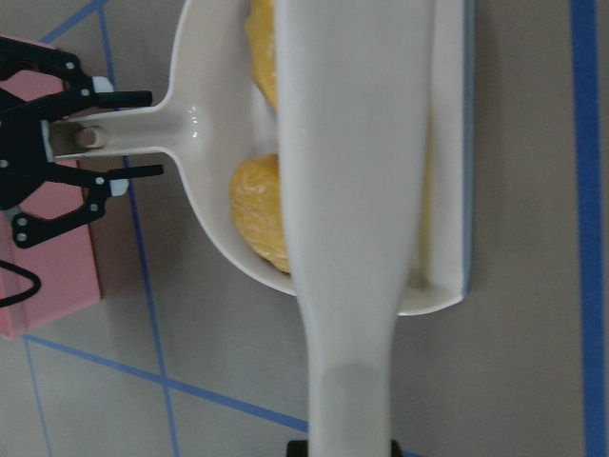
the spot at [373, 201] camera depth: 9.6 cm.
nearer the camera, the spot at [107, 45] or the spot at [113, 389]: The spot at [107, 45].
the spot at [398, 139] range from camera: 9.5 cm.
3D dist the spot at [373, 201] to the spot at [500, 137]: 16.2 cm.
